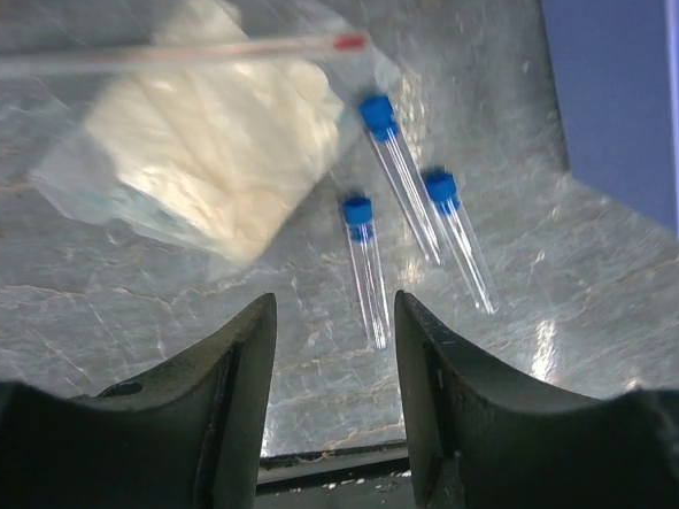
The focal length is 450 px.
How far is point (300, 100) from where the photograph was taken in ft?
0.58

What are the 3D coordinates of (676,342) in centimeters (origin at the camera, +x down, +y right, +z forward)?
(5.5, 20.8, 27.5)

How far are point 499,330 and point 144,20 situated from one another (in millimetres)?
227

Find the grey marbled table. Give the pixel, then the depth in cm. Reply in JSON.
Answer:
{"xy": [105, 305], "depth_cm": 21.8}

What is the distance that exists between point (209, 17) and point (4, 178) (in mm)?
112

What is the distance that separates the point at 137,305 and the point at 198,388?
0.16 metres

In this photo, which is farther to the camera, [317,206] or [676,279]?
[676,279]

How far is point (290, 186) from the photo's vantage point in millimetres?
185

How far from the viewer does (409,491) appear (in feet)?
0.99

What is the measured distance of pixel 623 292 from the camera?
0.25 metres

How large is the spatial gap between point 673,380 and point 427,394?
28.3 cm

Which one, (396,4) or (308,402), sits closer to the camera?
(396,4)

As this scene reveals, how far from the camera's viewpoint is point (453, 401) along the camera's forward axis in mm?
75

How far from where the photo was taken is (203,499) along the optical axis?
0.238 feet

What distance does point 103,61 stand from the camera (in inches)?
6.81

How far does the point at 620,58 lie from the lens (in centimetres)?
14.6

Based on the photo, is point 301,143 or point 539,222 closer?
point 301,143

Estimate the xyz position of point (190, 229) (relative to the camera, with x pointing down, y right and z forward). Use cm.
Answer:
(-1.0, -5.8, 17.3)
